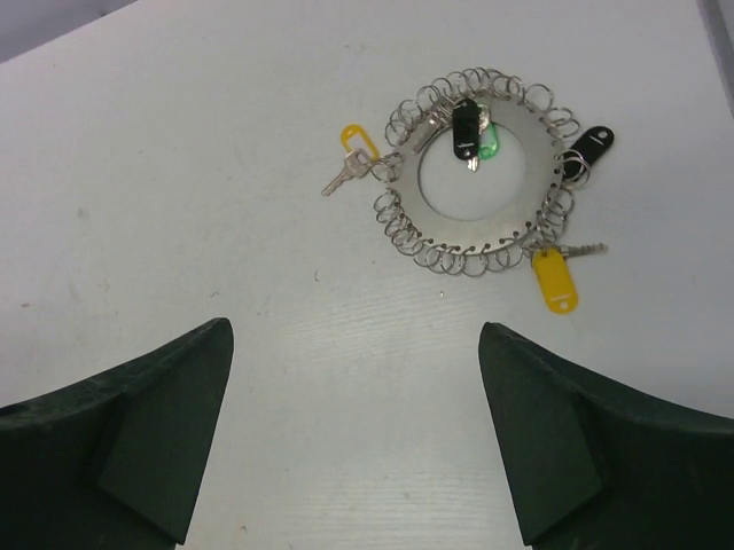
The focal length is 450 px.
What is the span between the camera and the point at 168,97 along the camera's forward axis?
0.50 meters

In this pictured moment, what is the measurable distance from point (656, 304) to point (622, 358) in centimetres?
4.3

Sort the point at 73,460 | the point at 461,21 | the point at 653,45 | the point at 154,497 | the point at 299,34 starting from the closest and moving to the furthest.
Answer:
the point at 73,460
the point at 154,497
the point at 653,45
the point at 461,21
the point at 299,34

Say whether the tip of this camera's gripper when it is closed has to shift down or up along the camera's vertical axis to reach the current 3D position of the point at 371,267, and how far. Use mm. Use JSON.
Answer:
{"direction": "up", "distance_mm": 24}

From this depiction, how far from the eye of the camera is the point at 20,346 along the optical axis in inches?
20.32

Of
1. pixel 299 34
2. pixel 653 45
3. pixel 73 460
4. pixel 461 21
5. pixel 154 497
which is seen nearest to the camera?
pixel 73 460

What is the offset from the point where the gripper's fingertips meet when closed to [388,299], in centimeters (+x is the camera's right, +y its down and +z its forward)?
(2.2, 0.3, 22.4)

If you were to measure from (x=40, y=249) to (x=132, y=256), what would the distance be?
5.80 inches

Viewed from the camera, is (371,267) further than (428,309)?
Yes

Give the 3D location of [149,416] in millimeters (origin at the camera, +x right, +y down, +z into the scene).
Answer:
(-43, 29, 91)

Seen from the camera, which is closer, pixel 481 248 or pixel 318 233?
pixel 481 248

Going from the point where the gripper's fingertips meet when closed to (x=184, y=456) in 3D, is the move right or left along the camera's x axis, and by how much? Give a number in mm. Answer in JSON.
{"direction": "left", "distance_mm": 41}

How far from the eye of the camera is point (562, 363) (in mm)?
103

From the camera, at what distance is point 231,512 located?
390mm

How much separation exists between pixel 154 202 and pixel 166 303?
113mm

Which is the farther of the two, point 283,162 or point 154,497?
point 283,162

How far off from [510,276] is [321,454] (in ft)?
0.69

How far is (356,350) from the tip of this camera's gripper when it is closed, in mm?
230

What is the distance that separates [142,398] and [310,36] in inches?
17.47

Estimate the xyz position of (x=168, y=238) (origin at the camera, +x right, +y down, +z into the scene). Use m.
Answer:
(-0.204, -0.036, 0.466)

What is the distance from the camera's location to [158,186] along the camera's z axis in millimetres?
483

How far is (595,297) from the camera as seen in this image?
0.32 meters

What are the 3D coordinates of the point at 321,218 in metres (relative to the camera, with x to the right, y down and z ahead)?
(-0.039, -0.050, 0.407)

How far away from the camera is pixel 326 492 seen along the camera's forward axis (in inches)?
14.31

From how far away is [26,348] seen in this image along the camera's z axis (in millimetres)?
512

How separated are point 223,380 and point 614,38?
14.94 inches

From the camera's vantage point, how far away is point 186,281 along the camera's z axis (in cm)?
44.9
